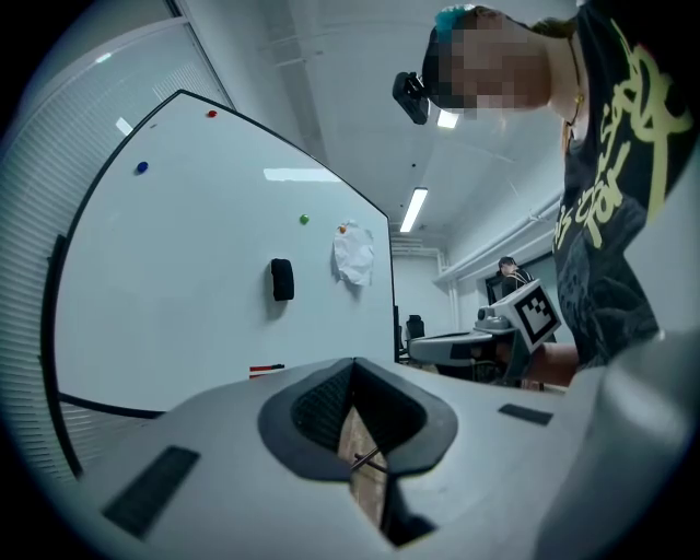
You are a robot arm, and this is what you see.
(1) Tell me which of the surface at (424, 317) and the surface at (426, 149) is more distant from the lens.
Solution: That's the surface at (424, 317).
(2) Can you tell how far the surface at (427, 281) is from the camera?
Solution: Estimated at 3.87 meters.
(3) Find the depth of the surface at (477, 380).
Solution: Maybe 0.16 meters.
(4) Guess how far the surface at (490, 279) is from the lens.
Solution: 2.85 meters.
(5) What's the camera's distance to the surface at (461, 214)?
Solution: The surface at (461, 214) sits about 3.51 meters away.
(6) I need the actual distance from the surface at (424, 317) to the surface at (427, 281), not the on-screen one.
Solution: Estimated: 0.90 meters.
(7) I want to know how far the surface at (400, 258) is from the camera.
Solution: It's roughly 4.13 meters from the lens.
